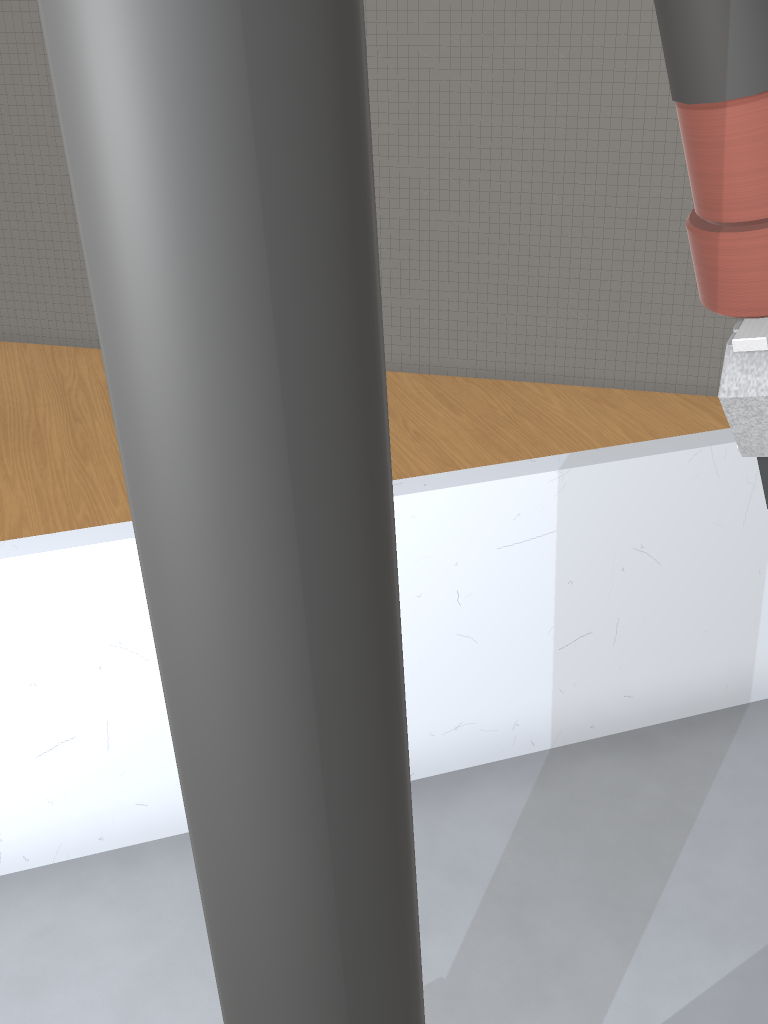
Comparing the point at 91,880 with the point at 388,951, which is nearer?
the point at 388,951

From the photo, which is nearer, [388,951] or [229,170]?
[229,170]

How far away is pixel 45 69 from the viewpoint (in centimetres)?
344.7

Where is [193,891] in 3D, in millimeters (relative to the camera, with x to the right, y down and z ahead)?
(-104, 207, 649)

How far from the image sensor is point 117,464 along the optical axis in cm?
296.9

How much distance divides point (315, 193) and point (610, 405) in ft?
10.291

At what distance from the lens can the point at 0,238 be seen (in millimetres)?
3727

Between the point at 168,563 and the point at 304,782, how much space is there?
0.062m

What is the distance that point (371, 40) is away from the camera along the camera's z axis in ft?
10.381

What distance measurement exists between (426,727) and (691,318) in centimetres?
274.1

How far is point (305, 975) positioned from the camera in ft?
0.992

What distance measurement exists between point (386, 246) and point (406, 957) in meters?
3.199

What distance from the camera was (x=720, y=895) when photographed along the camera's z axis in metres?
0.640

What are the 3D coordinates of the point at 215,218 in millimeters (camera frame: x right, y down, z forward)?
(-30, -52, 209)

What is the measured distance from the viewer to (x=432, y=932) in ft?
2.034

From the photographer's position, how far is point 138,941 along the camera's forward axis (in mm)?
618

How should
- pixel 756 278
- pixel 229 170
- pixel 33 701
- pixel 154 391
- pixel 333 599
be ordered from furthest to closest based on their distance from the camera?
pixel 33 701 → pixel 756 278 → pixel 333 599 → pixel 154 391 → pixel 229 170

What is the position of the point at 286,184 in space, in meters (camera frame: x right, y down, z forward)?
(-0.017, -0.058, 0.210)

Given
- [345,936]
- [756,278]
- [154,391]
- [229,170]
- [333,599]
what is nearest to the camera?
[229,170]

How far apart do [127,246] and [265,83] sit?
39 millimetres

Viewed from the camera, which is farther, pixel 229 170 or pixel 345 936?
pixel 345 936

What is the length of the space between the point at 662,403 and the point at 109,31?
10.497 ft

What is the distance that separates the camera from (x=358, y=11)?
0.708 ft
